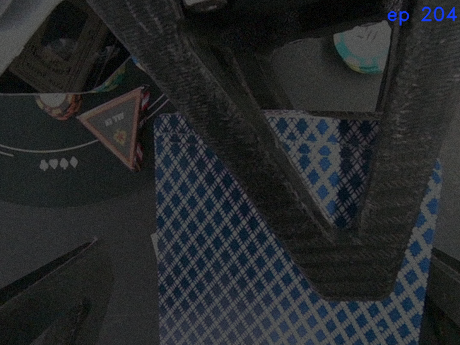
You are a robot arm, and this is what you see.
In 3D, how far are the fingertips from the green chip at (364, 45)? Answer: 0.156 m
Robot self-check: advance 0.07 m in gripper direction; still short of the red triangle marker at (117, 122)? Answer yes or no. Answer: Yes
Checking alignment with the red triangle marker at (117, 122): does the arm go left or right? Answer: Left
